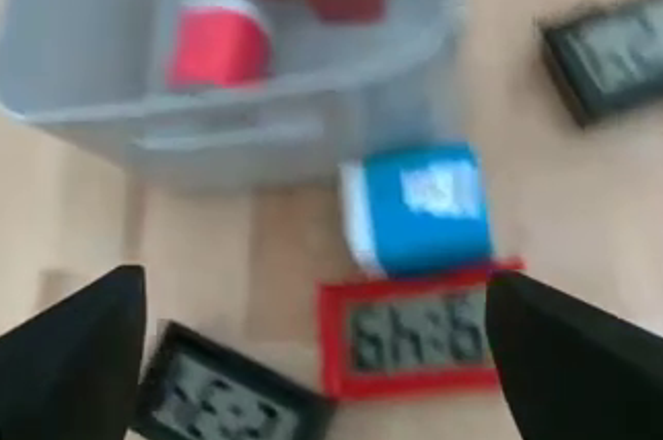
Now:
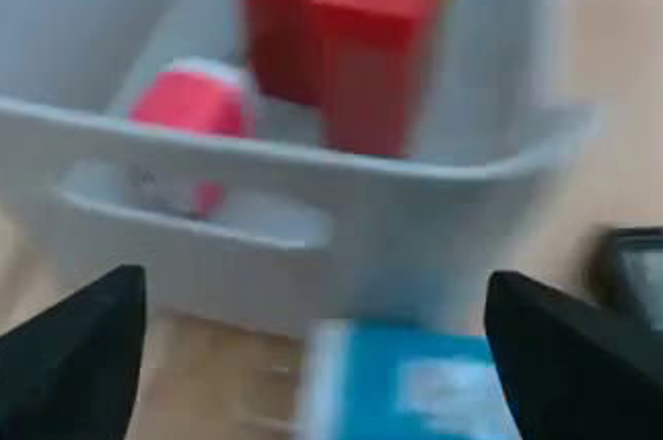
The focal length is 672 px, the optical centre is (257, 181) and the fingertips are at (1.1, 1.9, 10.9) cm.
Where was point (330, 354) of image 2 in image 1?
[355, 187]
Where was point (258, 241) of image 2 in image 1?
[282, 139]
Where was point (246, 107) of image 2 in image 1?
[253, 24]
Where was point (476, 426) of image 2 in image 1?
[464, 203]
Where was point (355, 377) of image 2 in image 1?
[373, 199]
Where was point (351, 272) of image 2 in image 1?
[353, 131]
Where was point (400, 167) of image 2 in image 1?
[358, 76]
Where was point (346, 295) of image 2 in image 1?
[357, 142]
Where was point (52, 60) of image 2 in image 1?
[101, 41]
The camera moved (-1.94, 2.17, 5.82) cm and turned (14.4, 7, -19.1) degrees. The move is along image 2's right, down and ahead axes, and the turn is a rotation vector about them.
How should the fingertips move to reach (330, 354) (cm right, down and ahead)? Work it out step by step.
Match in image 1: (355, 187)
Lens distortion: small
Without the rotation = (355, 187) rotated by (-14.4, -7, 19.1) degrees = (239, 376)
Parallax in x = 239 - 330 = -91 px
Pixels from centre = 239 - 257 = -18 px
Depth = (focal length * move right - pixels from centre * move ahead) / parallax = (672 * (-1.94) - (-18) * 5.82) / (-91) = (-1303.68 - (-104.76)) / (-91) = -1198.92 / (-91) = 13.2 cm
Right of the camera = (x - centre x) * depth / focal length = (330 - 257) * 13.2 / 672 = 1.4 cm
Down from the camera = (y - centre y) * depth / focal length = (354 - 181) * 13.2 / 672 = 3.4 cm
Offset = (right, down, depth) - fingertips = (1.4, 3.4, 13.2) - (1.1, 1.9, 10.9) = (0.3, 1.5, 2.3) cm
Would the fingertips close on that exact spot? no
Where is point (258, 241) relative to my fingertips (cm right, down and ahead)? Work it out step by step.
Match in image 1: (282, 139)
Lens distortion: small
Without the rotation = (282, 139) rotated by (-14.4, -7, 19.1) degrees = (185, 304)
Parallax in x = 185 - 258 = -73 px
Pixels from centre = 185 - 257 = -72 px
Depth = (focal length * move right - pixels from centre * move ahead) / parallax = (672 * (-1.94) - (-72) * 5.82) / (-73) = (-1303.68 - (-419.04)) / (-73) = -884.64 / (-73) = 12.1 cm
Right of the camera = (x - centre x) * depth / focal length = (258 - 257) * 12.1 / 672 = 0.0 cm
Down from the camera = (y - centre y) * depth / focal length = (241 - 181) * 12.1 / 672 = 1.1 cm
Offset = (right, down, depth) - fingertips = (0.0, 1.1, 12.1) - (1.1, 1.9, 10.9) = (-1.1, -0.8, 1.2) cm
Would the fingertips close on that exact spot? maybe
